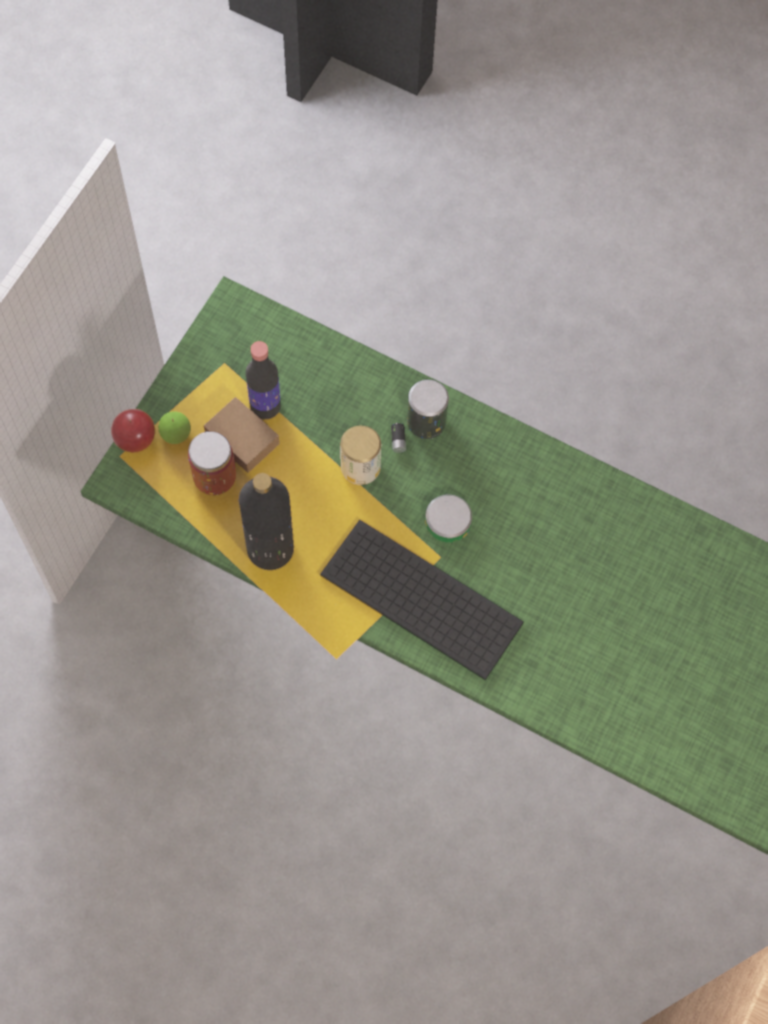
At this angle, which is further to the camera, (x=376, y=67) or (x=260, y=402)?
(x=376, y=67)

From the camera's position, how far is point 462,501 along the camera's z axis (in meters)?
3.114

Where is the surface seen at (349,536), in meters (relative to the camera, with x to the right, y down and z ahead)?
(-0.063, 0.045, 3.106)

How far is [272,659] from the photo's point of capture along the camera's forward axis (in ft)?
13.099

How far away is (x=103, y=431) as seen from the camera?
147.80 inches

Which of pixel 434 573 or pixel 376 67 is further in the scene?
pixel 376 67

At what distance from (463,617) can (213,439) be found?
21.82 inches

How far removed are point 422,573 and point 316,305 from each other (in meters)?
1.445

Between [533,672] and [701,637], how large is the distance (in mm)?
314

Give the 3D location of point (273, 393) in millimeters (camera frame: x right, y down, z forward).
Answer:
(-204, -219, 3120)

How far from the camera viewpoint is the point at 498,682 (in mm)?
3021

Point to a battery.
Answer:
(398, 437)

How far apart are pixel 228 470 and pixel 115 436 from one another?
0.229 metres

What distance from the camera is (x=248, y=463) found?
3130 mm

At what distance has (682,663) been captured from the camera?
3.041 metres

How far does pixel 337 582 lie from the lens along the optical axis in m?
3.072

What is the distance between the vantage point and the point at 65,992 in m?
3.698
